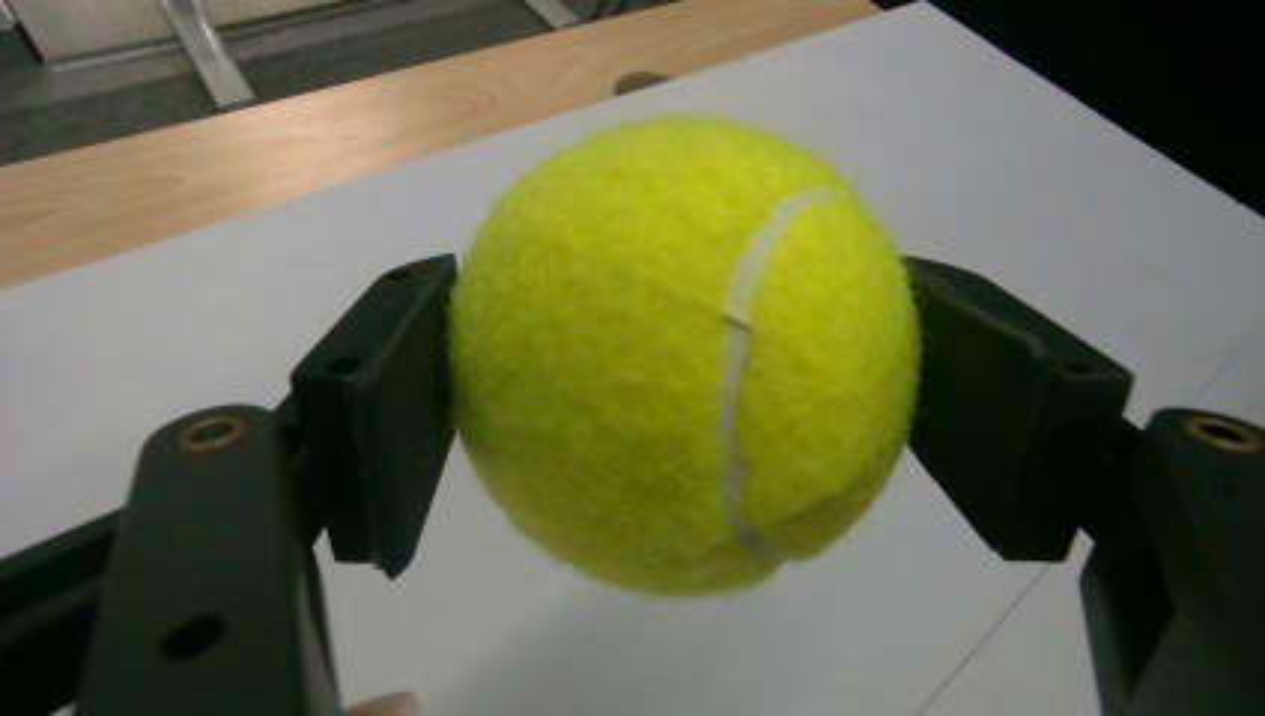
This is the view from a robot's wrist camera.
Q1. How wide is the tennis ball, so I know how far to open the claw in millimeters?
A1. 67 mm

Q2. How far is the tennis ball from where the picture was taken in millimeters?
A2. 77 mm

